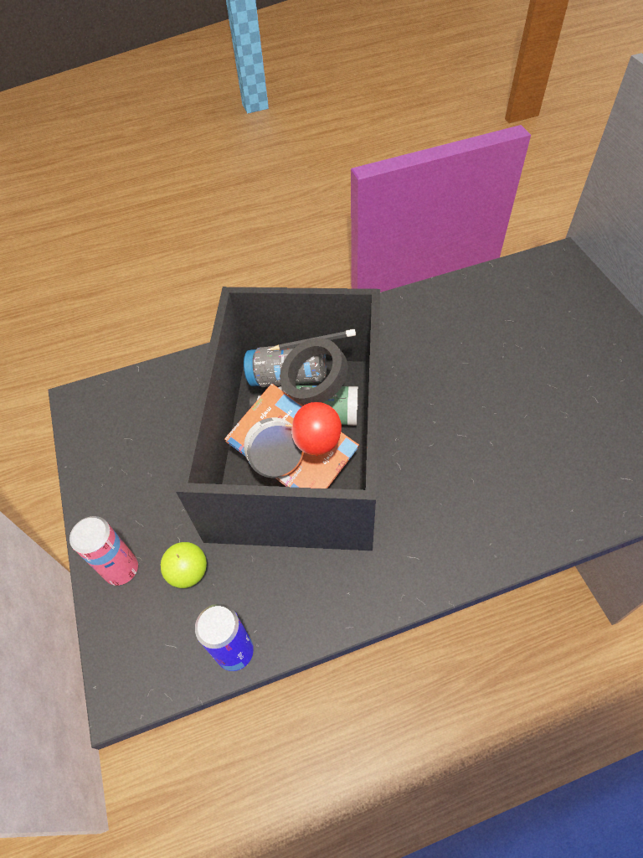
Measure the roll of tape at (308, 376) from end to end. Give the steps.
Real span ≈ 10.2 cm
Edges: (290, 395), (338, 347)
Apparent span = √((338 - 290)² + (395 - 347)²) = 68 px
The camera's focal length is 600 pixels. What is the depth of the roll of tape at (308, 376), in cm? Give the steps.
Depth = focal length · real span / apparent span = 600 · 10.2 / 68 = 90.0 cm
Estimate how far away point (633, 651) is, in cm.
155.4
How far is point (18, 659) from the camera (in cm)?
121.6
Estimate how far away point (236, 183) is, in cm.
275.9
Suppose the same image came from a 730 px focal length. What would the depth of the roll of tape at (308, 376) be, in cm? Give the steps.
Depth = focal length · real span / apparent span = 730 · 10.2 / 68 = 109.5 cm
